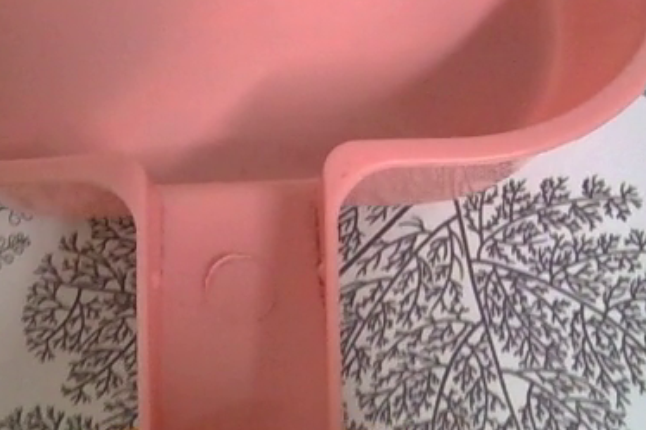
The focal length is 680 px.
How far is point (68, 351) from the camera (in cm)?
12.0
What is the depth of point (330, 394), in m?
0.084
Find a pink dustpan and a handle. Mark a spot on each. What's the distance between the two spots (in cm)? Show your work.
Pink dustpan: pixel (220, 21), depth ≈ 13.1 cm
Handle: pixel (239, 361), depth ≈ 8.8 cm
Difference across the image ≈ 5.7 cm
Depth difference = 13.1 - 8.8 = 4.3 cm
Total distance = √(difference across the image² + depth difference²) = √(5.7² + 4.3²) = 7.1 cm
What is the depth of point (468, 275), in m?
0.119
